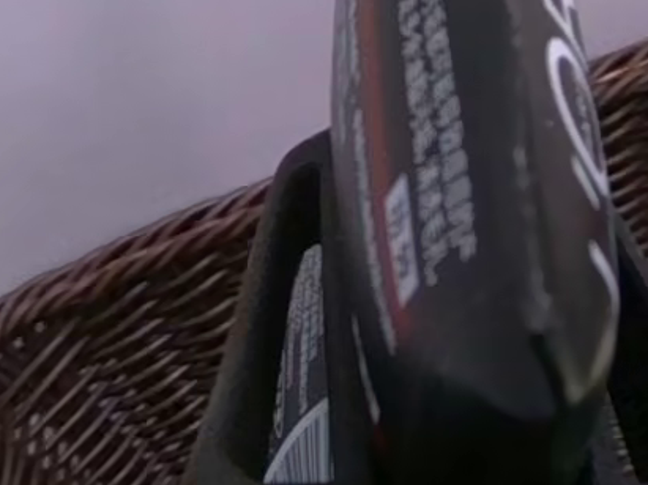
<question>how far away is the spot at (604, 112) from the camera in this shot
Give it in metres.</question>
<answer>The spot at (604, 112) sits about 0.273m away.</answer>
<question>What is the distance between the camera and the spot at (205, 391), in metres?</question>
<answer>It's 0.292m away.</answer>
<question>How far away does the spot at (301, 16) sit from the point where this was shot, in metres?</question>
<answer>The depth is 0.249m.</answer>
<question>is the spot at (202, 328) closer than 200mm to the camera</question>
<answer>nope</answer>
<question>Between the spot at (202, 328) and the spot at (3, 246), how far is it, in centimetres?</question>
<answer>About 5.6cm apart.</answer>
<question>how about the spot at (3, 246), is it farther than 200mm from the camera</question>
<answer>yep</answer>
